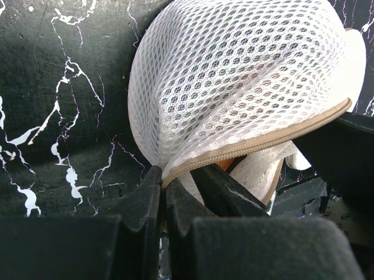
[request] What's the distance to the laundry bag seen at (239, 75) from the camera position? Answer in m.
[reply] 0.119 metres
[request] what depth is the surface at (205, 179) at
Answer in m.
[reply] 0.132 metres
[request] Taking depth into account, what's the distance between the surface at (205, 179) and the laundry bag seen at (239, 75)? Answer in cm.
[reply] 5.4 centimetres
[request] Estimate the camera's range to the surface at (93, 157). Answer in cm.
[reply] 19.6 centimetres
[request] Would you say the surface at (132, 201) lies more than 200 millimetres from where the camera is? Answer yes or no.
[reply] no
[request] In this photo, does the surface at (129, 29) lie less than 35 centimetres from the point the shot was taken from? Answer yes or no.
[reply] yes
